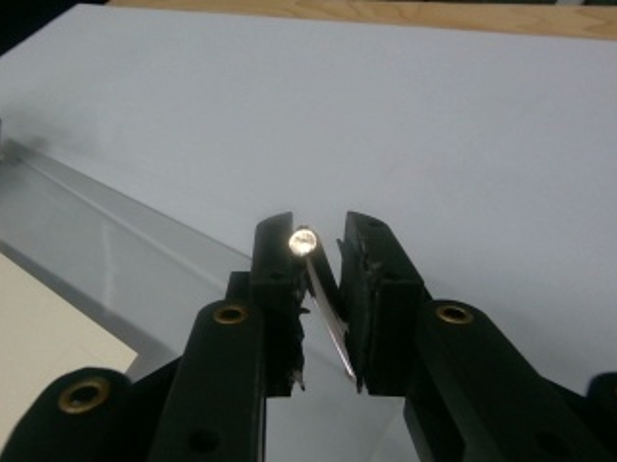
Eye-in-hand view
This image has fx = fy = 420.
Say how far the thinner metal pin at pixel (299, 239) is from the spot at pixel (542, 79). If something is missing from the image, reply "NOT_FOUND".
203 millimeters.

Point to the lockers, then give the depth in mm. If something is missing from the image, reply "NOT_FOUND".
NOT_FOUND

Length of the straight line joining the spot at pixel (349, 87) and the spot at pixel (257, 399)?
241 millimeters.

